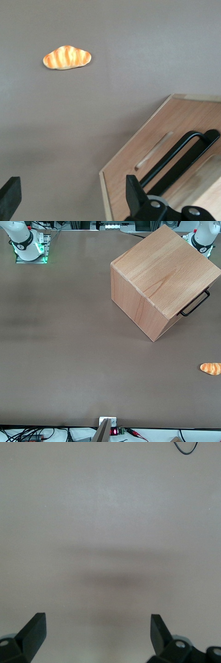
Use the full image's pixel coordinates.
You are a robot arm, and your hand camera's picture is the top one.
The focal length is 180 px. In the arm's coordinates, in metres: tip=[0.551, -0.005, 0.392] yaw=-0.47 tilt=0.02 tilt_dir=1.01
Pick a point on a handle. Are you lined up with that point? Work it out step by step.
Handle: pixel (186, 160)
Going straight down, the gripper lands at: (80, 112)
Gap right in the image ≈ 0.181 m
Gap up in the image ≈ -0.049 m
Image right, in the arm's axes = (cos(yaw), sin(yaw)) = (cos(-0.47), sin(-0.47)) = (0.892, -0.453)
Image up, in the arm's axes = (-sin(yaw), cos(yaw)) = (0.453, 0.892)
Move = gap right · image right + gap up · image up = 0.181 · (0.892, -0.453) + (-0.049) · (0.453, 0.892) = (0.139, -0.126) m
Target = tip + move = (0.551, -0.005) + (0.139, -0.126) = (0.690, -0.131) m
Length of the move = √(0.139² + (-0.126)²) = 0.188 m
Lined up (within 0.02 m)? 0.188 ≥ 0.02, so no
